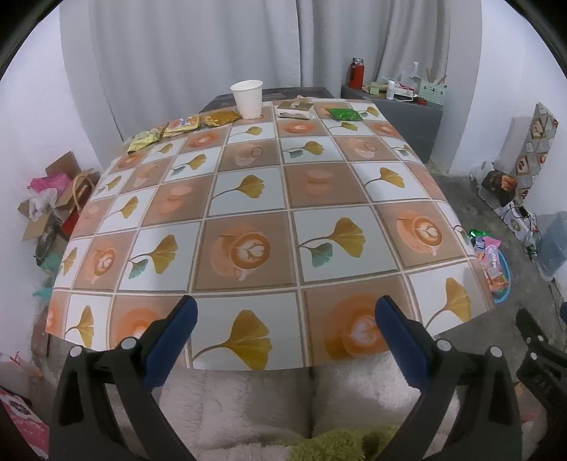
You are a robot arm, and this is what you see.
Give me the range from the camera to the surface at [223, 92].
Options: 867.3 centimetres | 412.3 centimetres | 93.2 centimetres | 196.0 centimetres
93.2 centimetres
Let me know the depth of the surface at [260, 192].
Options: 47.9 centimetres | 146.5 centimetres | 83.7 centimetres | 27.4 centimetres
27.4 centimetres
Work out how far the surface at [326, 142] is from the camera's viewpoint.
Options: 20.4 centimetres | 11.6 centimetres | 35.7 centimetres
35.7 centimetres
Tell me how far into the scene the surface at [247, 424] sits, measured from the camera.
Options: 13.2 centimetres | 8.5 centimetres | 31.8 centimetres | 20.5 centimetres
13.2 centimetres
Is the surface at [114, 216] farther from the camera than the surface at [408, 365]?
Options: Yes | No
Yes
